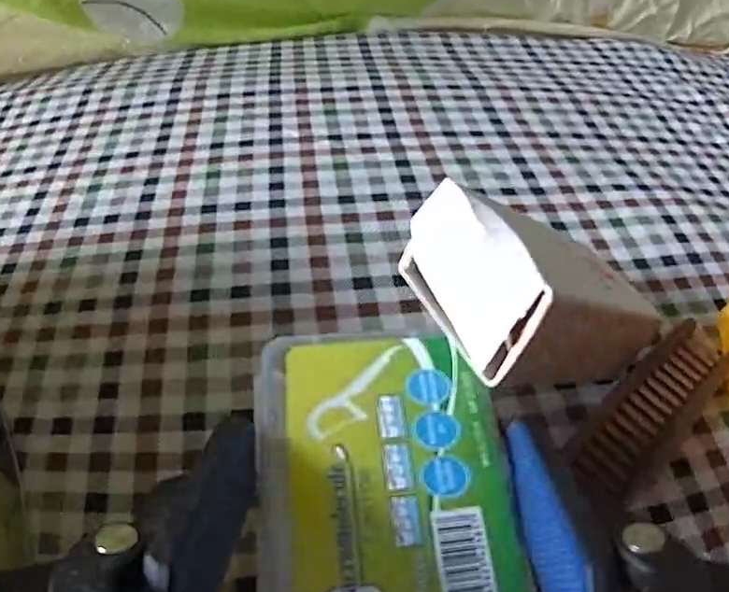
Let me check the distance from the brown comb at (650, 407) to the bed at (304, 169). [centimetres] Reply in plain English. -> 16.7cm
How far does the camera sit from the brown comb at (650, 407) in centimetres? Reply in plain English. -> Close to 14.4cm.
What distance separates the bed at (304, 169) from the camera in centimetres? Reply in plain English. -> 24.0cm or so.
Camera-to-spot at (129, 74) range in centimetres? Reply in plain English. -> Its depth is about 30.8cm.
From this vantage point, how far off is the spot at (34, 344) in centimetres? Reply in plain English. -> 16.9cm.
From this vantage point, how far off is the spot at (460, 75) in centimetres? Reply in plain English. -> Maybe 30.9cm.
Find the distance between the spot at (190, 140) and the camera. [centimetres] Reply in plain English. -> Somewhere near 25.6cm.
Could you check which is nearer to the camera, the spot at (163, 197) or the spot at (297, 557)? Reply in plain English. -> The spot at (297, 557) is closer.
